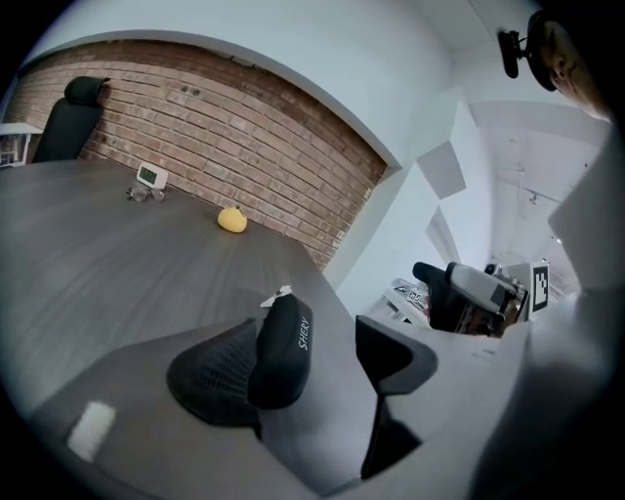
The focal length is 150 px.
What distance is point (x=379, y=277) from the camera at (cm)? 87.2 cm, roughly.
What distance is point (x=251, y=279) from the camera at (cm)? 30.5 cm, roughly.
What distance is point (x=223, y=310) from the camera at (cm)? 19.9 cm, roughly.
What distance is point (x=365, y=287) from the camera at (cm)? 86.8 cm, roughly.
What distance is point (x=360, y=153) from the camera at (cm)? 71.6 cm, roughly.
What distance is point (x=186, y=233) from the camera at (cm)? 30.3 cm, roughly.
